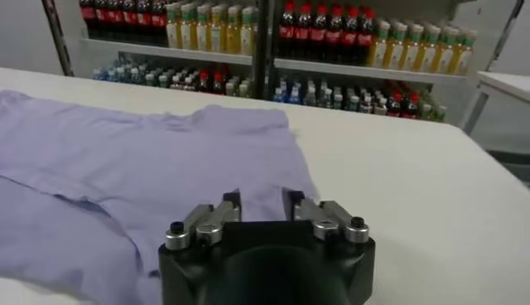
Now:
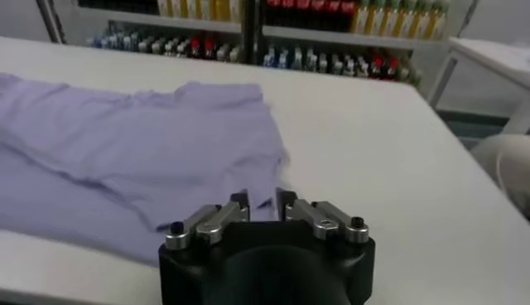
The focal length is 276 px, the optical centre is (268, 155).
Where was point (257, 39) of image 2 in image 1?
[269, 72]
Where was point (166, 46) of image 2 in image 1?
[174, 78]
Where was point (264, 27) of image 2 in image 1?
[276, 60]
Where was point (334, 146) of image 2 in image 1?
[376, 214]
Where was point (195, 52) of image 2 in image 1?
[203, 84]
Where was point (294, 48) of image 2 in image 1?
[307, 81]
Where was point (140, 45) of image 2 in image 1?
[147, 76]
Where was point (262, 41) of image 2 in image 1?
[273, 73]
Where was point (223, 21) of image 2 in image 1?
[233, 53]
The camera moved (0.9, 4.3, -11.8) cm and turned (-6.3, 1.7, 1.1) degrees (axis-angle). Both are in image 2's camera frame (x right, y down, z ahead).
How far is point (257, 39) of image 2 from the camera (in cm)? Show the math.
Match in image 1: (269, 72)
Lens distortion: small
Corrected for the turn = (269, 72) rotated by (6.3, -1.7, -1.1) degrees = (259, 38)
Disparity in x = 259 − 257 = 2 px, too small to triangulate
Depth ≈ 134.3 cm
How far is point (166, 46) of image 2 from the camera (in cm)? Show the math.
Match in image 1: (174, 78)
Lens distortion: small
Corrected for the turn = (174, 78) rotated by (6.3, -1.7, -1.1) degrees = (159, 45)
Disparity in x = 159 − 166 = -7 px, too small to triangulate
Depth ≈ 147.3 cm
